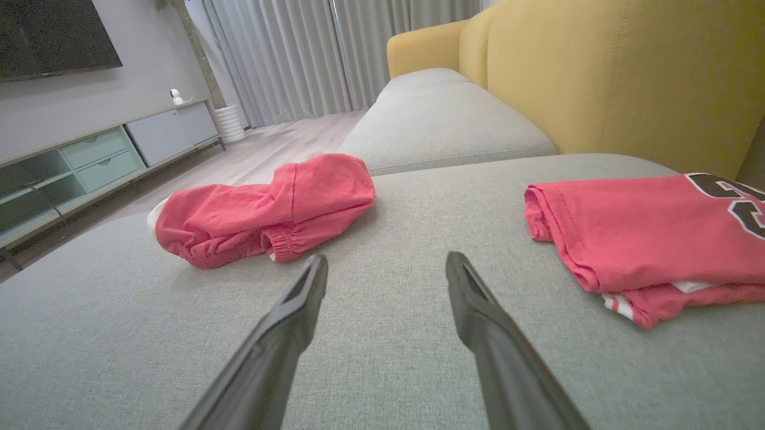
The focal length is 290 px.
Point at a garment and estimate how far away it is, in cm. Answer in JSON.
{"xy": [262, 209], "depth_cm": 29.0}
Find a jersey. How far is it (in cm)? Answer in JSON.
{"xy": [651, 233], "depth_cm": 23.4}
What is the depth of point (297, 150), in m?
2.431
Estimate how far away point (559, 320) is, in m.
0.207
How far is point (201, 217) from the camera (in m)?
0.310
